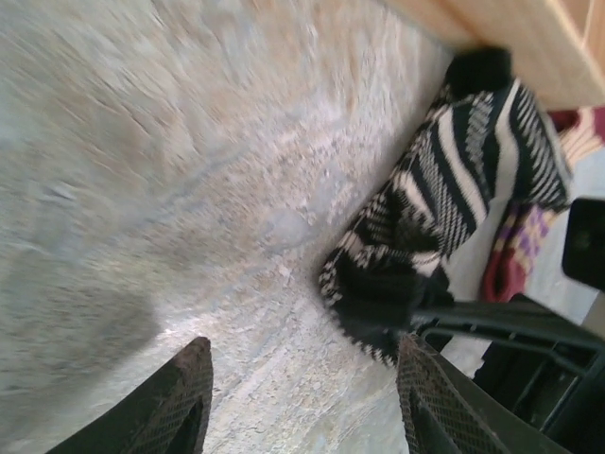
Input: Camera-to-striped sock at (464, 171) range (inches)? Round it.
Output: The striped sock at (464, 171) sits about 8 in away.
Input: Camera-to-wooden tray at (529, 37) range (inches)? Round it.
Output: The wooden tray at (529, 37) sits about 6 in away.
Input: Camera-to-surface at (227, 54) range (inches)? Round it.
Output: The surface at (227, 54) sits about 4 in away.
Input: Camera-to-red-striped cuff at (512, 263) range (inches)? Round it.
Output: The red-striped cuff at (512, 263) sits about 11 in away.
